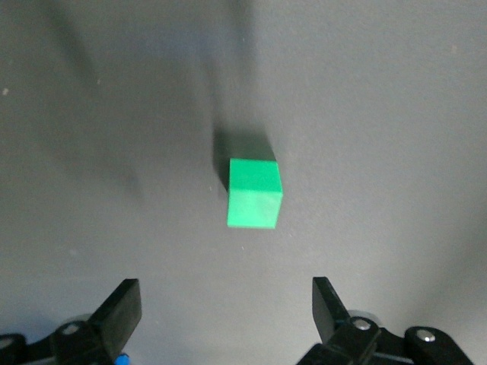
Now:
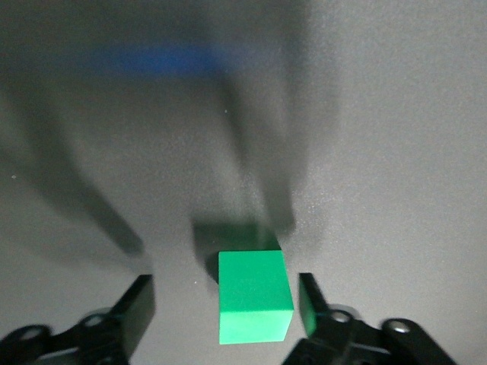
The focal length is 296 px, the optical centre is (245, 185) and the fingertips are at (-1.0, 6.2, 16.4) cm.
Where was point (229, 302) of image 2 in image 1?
[236, 184]
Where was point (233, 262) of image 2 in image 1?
[241, 164]
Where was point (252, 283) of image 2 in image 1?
[254, 176]
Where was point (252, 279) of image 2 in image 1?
[254, 174]
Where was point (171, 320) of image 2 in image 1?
[186, 217]
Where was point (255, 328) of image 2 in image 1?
[254, 206]
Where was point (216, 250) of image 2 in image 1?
[228, 156]
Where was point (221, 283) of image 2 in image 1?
[231, 175]
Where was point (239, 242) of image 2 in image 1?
[245, 151]
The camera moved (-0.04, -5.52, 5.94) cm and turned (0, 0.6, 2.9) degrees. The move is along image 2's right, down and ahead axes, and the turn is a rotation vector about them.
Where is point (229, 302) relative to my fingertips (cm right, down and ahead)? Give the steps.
In image 1: (236, 184)
Lens distortion: small
Corrected for the turn = (236, 184) rotated by (0, -0.6, -2.9) degrees = (233, 185)
Disparity in y = 185 − 302 = -117 px
Pixels from centre = 185 − 185 = 0 px
Depth = (focal length × move down − pixels from centre × move ahead) / disparity = (296 × (-5.52) − 0 × 5.94) / (-117) = (-1633.92 − 0) / (-117) = -1633.92 / (-117) = 14.0 cm
Right of the camera = (x − centre x) × depth / focal length = (229 − 245) × 14.0 / 296 = -0.8 cm
Down from the camera = (y − centre y) × depth / focal length = (302 − 185) × 14.0 / 296 = 5.5 cm
Offset = (right, down, depth) − fingertips = (-0.8, 5.5, 14.0) − (-1.0, 6.2, 16.4) = (0.2, -0.7, -2.4) cm
Is that point where the fingertips would close? yes
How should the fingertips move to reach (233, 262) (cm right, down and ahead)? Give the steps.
In image 1: (241, 164)
Lens distortion: small
Corrected for the turn = (241, 164) rotated by (0, -0.6, -2.9) degrees = (237, 164)
Disparity in y = 164 − 262 = -98 px
Pixels from centre = 164 − 185 = -21 px
Depth = (focal length × move down − pixels from centre × move ahead) / disparity = (296 × (-5.52) − (-21) × 5.94) / (-98) = (-1633.92 − (-124.74)) / (-98) = -1509.18 / (-98) = 15.4 cm
Right of the camera = (x − centre x) × depth / focal length = (233 − 245) × 15.4 / 296 = -0.6 cm
Down from the camera = (y − centre y) × depth / focal length = (262 − 185) × 15.4 / 296 = 4.0 cm
Offset = (right, down, depth) − fingertips = (-0.6, 4.0, 15.4) − (-1.0, 6.2, 16.4) = (0.4, -2.2, -1.0) cm
Is that point where the fingertips would close? no
